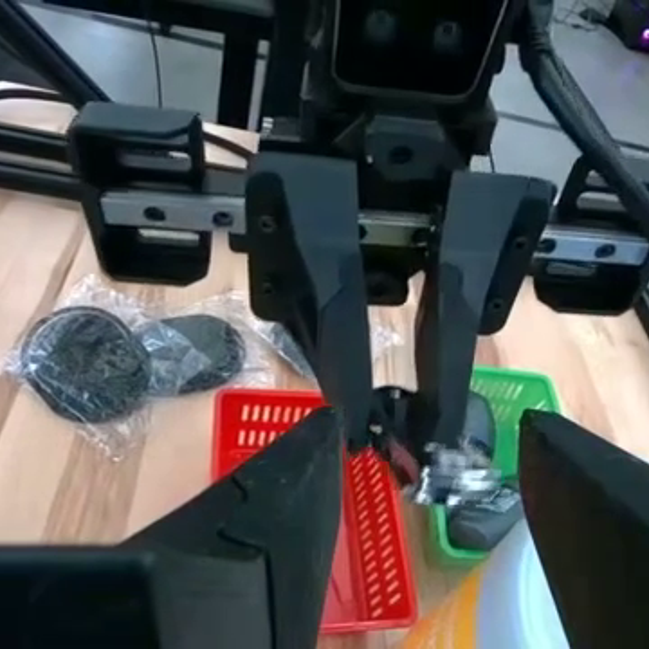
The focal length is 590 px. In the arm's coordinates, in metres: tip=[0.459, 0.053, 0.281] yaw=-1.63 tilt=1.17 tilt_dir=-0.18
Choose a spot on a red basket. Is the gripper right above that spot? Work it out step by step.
Red basket: at (256, 413)
Where the gripper would land: (401, 478)
Gap right in the picture ≈ -0.028 m
Gap up in the picture ≈ 0.179 m
Picture right, in the arm's axes = (cos(yaw), sin(yaw)) = (cos(-1.63), sin(-1.63)) = (-0.059, -0.998)
Picture up, in the arm's axes = (-sin(yaw), cos(yaw)) = (0.998, -0.059)
Move = gap right * picture right + gap up * picture up = -0.028 * (-0.059, -0.998) + 0.179 * (0.998, -0.059) = (0.180, 0.017) m
Target = tip + move = (0.459, 0.053) + (0.180, 0.017) = (0.639, 0.070) m
Length of the move = sqrt(0.180^2 + 0.017^2) = 0.181 m
Lined up (within 0.02 m)? 0.181 >= 0.02, so no
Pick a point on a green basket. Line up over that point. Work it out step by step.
Green basket: at (516, 390)
Where the gripper would land: (401, 478)
Gap right in the picture ≈ 0.173 m
Gap up in the picture ≈ 0.237 m
Picture right, in the arm's axes = (cos(yaw), sin(yaw)) = (cos(-1.63), sin(-1.63)) = (-0.059, -0.998)
Picture up, in the arm's axes = (-sin(yaw), cos(yaw)) = (0.998, -0.059)
Move = gap right * picture right + gap up * picture up = 0.173 * (-0.059, -0.998) + 0.237 * (0.998, -0.059) = (0.226, -0.187) m
Target = tip + move = (0.459, 0.053) + (0.226, -0.187) = (0.685, -0.134) m
Length of the move = sqrt(0.226^2 + (-0.187)^2) = 0.293 m
Lined up to begin with (within 0.02 m)? 0.293 >= 0.02, so no
